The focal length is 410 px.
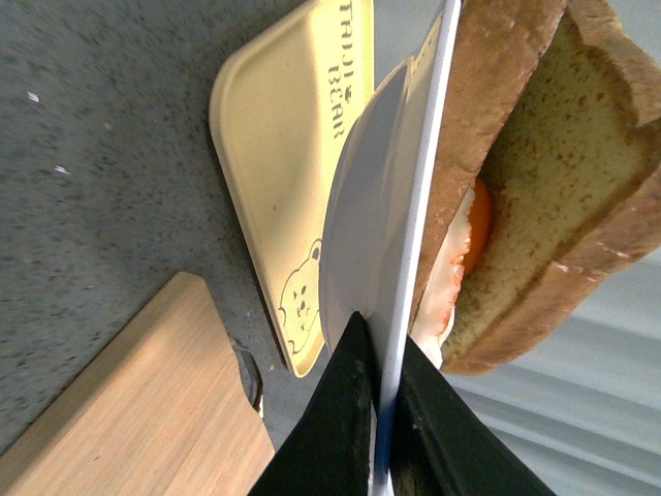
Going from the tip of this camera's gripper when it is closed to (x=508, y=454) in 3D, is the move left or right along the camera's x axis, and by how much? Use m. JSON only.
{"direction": "right", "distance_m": 0.017}

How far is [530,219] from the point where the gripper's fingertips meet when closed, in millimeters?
70

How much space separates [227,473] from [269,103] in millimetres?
252

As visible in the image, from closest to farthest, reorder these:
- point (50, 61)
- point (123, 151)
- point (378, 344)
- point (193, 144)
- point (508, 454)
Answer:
point (508, 454)
point (378, 344)
point (50, 61)
point (123, 151)
point (193, 144)

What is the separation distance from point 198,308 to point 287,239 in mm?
112

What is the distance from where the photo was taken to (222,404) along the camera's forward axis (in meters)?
0.26

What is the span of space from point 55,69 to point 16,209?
47 mm

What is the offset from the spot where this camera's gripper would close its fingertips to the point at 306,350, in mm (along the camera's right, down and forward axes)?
(-34, 79, 315)

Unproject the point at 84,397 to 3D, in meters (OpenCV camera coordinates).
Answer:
(-0.097, 0.057, 0.161)

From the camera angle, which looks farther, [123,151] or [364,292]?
[123,151]

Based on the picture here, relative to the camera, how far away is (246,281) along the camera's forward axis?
0.917 feet

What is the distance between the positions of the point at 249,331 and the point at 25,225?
0.18 meters

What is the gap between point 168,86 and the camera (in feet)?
0.59

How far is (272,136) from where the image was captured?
0.857 feet

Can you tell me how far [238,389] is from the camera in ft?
0.91

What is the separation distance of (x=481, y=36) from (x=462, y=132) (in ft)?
0.07

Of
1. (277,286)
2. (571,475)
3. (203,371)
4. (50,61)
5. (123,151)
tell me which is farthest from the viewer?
(571,475)

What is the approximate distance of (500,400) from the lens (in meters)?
0.77

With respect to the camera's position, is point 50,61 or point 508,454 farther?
point 50,61

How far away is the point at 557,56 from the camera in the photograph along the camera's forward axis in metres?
0.12

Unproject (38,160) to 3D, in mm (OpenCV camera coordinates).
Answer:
(-95, -30, 133)

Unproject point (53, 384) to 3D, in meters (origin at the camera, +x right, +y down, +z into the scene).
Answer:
(-0.107, 0.050, 0.158)

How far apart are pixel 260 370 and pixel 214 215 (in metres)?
0.15

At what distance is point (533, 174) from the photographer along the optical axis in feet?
0.44

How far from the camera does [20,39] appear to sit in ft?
0.40

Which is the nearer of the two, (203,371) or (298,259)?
(203,371)

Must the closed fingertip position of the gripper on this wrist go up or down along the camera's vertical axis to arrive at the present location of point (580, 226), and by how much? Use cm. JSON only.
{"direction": "up", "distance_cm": 2.6}
